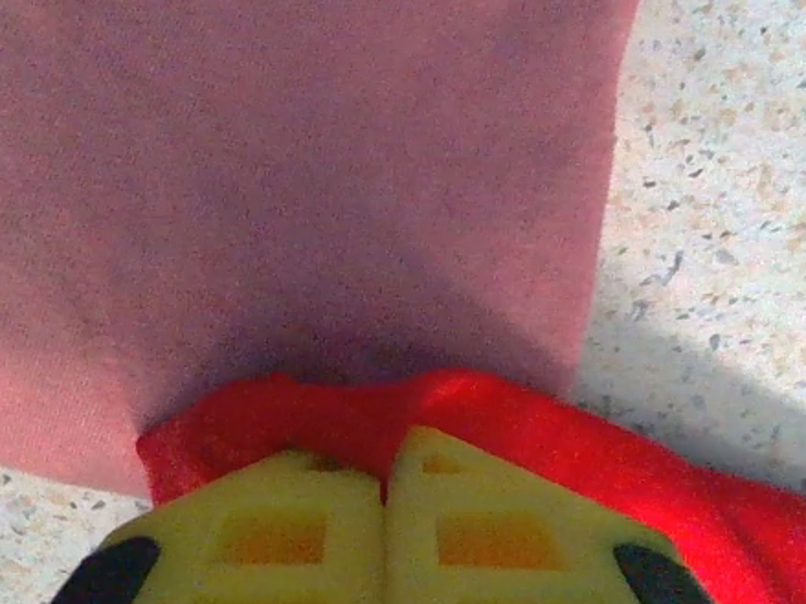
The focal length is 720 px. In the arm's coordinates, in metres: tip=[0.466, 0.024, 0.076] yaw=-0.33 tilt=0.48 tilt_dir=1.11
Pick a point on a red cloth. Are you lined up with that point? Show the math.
Red cloth: pixel (801, 571)
Spot straight below the gripper: (375, 413)
Gap right in the picture: about 0.086 m
Gap up in the picture: about -0.039 m
Picture right, in the arm's axes = (cos(yaw), sin(yaw)) = (cos(-0.33), sin(-0.33)) = (0.946, -0.324)
Picture up, in the arm's axes = (-sin(yaw), cos(yaw)) = (0.324, 0.946)
Move = gap right * picture right + gap up * picture up = 0.086 * (0.946, -0.324) + (-0.039) * (0.324, 0.946) = (0.069, -0.065) m
Target = tip + move = (0.466, 0.024) + (0.069, -0.065) = (0.535, -0.041) m
Distance to move = sqrt(0.069^2 + (-0.065)^2) = 0.095 m
Lined up (within 0.02 m)? 0.095 >= 0.02, so no
